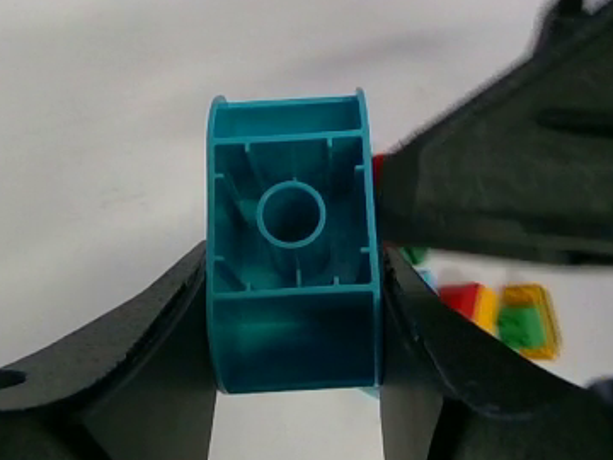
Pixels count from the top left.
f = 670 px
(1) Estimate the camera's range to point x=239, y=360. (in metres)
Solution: 0.125 m or so.
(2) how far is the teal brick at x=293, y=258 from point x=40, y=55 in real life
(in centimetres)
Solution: Straight line: 28.1 cm.
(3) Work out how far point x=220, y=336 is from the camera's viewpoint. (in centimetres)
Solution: Point x=220, y=336 sits about 12.4 cm away.
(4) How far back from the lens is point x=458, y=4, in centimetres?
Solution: Its depth is about 57.3 cm.
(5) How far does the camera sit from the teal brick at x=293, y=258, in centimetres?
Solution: Looks like 12.4 cm.
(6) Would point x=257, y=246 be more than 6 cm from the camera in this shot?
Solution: Yes.
